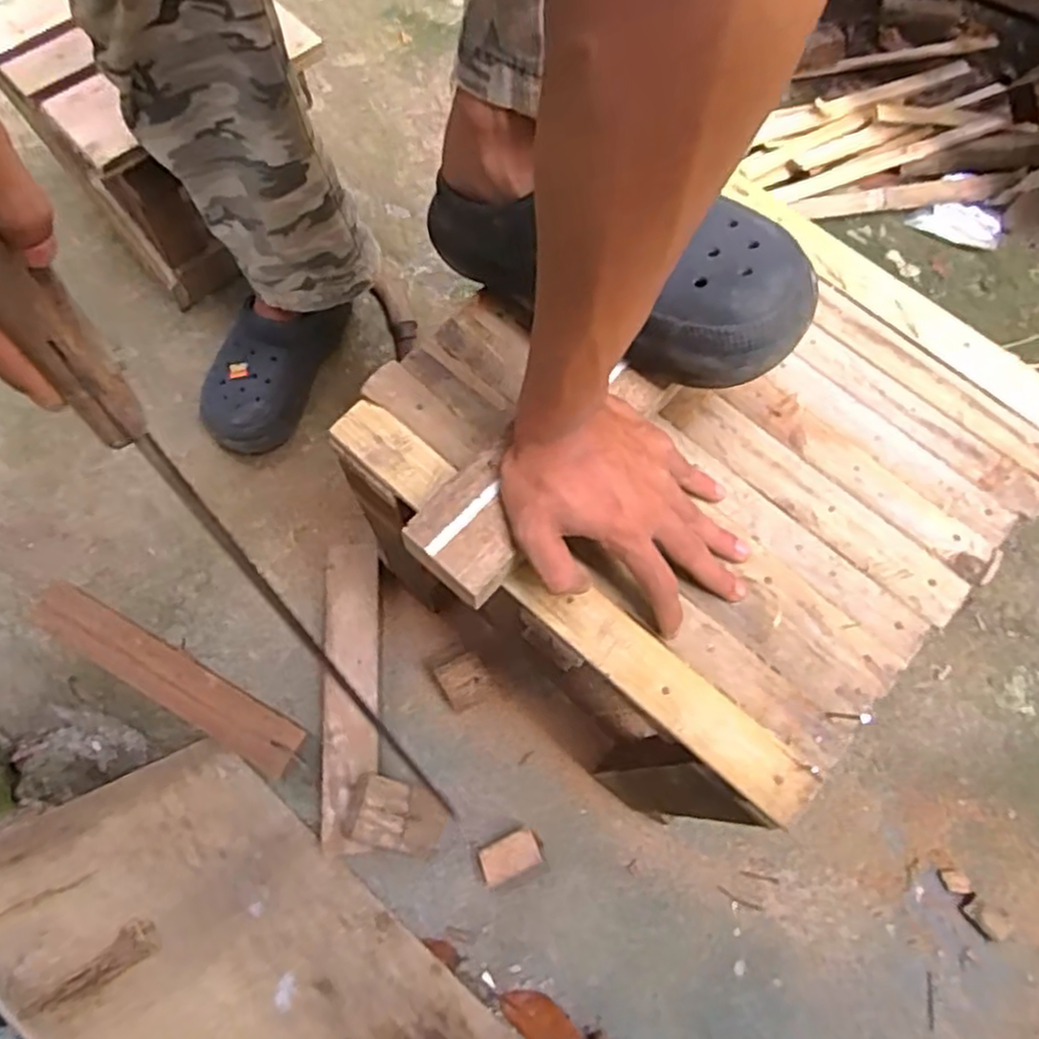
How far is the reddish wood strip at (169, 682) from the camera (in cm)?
76.2
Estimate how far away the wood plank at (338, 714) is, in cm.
76.3
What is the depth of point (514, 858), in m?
0.729
